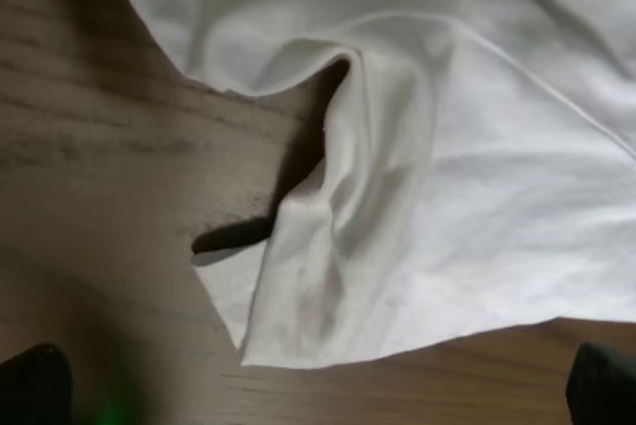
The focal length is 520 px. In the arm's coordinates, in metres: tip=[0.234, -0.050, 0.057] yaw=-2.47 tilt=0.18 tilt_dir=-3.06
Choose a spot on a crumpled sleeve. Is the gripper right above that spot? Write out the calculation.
Crumpled sleeve: pixel (338, 249)
Where the gripper would land: (271, 172)
Offset right in the picture ≈ 0.019 m
Offset up in the picture ≈ -0.021 m
Picture right, in the arm's axes = (cos(yaw), sin(yaw)) = (cos(-2.47), sin(-2.47)) = (-0.783, -0.622)
Picture up, in the arm's axes = (-sin(yaw), cos(yaw)) = (0.622, -0.783)
Move = offset right × picture right + offset up × picture up = 0.019 × (-0.783, -0.622) + (-0.021) × (0.622, -0.783) = (-0.028, 0.005) m
New position = tip + move = (0.234, -0.050) + (-0.028, 0.005) = (0.206, -0.045) m
Length of the move = √((-0.028)² + 0.005²) = 0.028 m
Lined up (within 0.02 m)? 0.028 ≥ 0.02, so no
